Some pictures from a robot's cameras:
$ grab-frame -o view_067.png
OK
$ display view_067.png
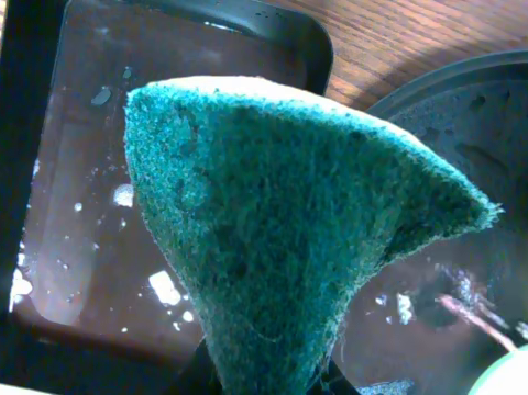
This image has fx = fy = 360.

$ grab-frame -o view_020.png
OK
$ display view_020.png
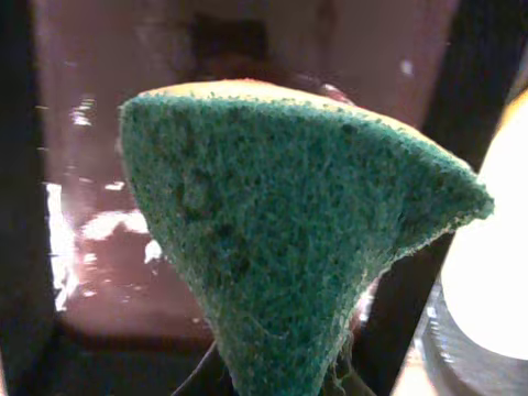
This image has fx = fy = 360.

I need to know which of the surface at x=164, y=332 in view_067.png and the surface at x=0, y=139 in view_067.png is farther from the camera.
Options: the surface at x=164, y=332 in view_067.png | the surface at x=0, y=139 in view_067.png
the surface at x=164, y=332 in view_067.png
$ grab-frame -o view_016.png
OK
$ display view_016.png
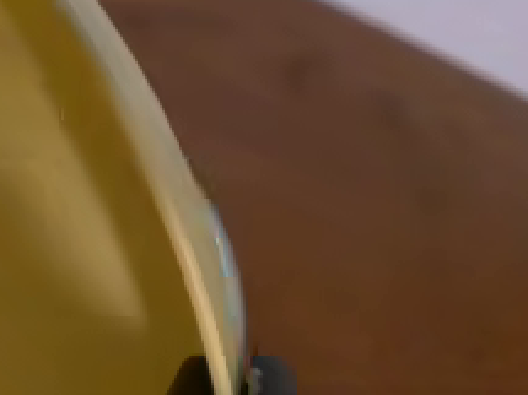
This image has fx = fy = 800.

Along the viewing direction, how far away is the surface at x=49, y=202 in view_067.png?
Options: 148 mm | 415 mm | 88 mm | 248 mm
248 mm
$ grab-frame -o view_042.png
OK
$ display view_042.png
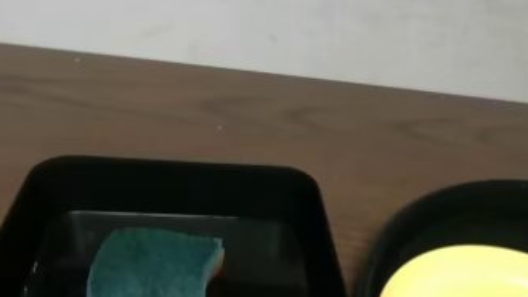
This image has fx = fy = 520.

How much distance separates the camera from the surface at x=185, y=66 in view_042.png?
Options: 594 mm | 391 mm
594 mm
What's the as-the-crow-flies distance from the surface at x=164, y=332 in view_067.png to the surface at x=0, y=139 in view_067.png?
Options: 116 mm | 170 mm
170 mm
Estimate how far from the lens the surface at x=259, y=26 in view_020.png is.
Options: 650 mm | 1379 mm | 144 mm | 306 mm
144 mm
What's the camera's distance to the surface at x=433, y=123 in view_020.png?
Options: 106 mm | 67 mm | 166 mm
166 mm
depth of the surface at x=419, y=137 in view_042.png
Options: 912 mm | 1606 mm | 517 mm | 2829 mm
517 mm
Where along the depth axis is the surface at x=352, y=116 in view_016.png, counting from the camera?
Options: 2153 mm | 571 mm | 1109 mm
571 mm
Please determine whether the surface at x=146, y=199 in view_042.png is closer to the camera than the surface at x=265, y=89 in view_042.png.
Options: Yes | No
Yes
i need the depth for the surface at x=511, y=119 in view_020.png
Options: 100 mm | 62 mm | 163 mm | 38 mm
163 mm
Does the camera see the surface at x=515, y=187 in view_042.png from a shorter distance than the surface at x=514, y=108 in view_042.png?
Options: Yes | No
Yes
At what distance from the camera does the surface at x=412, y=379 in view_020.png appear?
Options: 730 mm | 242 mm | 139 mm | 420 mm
242 mm
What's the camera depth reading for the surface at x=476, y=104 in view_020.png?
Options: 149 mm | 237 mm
149 mm
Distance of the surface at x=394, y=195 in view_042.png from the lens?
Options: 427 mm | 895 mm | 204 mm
427 mm
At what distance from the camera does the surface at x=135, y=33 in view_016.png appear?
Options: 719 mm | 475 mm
475 mm
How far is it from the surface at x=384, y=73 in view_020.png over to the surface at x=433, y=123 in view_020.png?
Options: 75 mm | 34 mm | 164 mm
34 mm
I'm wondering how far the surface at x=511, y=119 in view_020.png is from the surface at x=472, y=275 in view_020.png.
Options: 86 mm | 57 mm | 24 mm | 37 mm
86 mm
